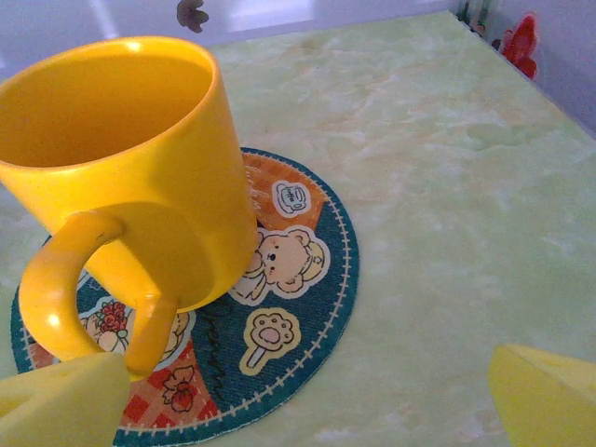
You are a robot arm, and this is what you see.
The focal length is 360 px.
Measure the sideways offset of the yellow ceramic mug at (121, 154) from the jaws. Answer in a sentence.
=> Taken left-right from the claw, the yellow ceramic mug at (121, 154) is located 5.0 cm left.
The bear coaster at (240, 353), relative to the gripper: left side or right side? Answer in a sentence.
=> With the gripper as reference, the bear coaster at (240, 353) sits to the left.
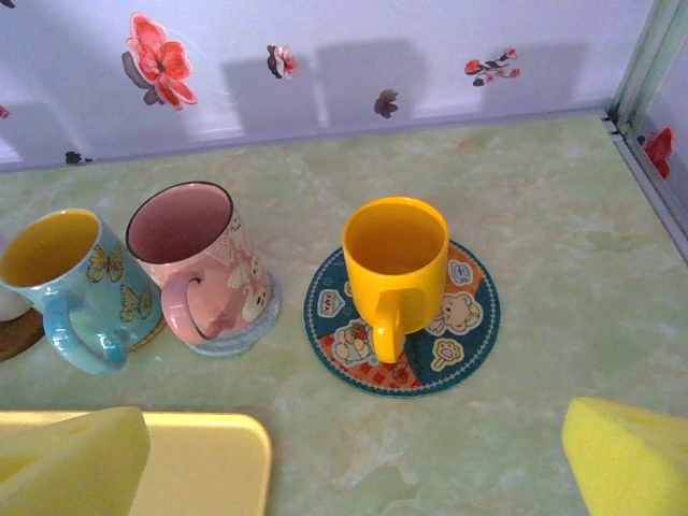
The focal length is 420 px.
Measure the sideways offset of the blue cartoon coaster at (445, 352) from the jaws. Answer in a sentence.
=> Taken left-right from the claw, the blue cartoon coaster at (445, 352) is located 8.3 cm right.
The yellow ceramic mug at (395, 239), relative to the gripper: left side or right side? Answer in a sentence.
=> With the gripper as reference, the yellow ceramic mug at (395, 239) sits to the right.
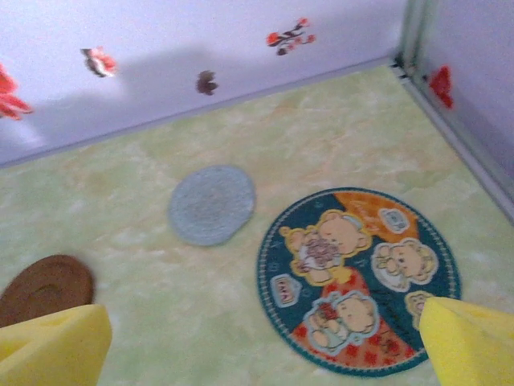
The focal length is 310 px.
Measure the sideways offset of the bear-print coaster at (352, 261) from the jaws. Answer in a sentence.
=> Taken left-right from the claw, the bear-print coaster at (352, 261) is located 8.7 cm right.
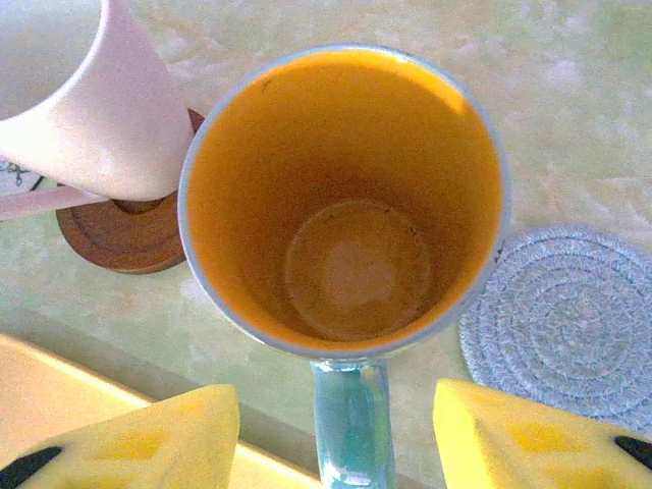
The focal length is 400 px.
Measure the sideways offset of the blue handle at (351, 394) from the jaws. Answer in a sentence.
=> Taken left-right from the claw, the blue handle at (351, 394) is located 0.4 cm right.
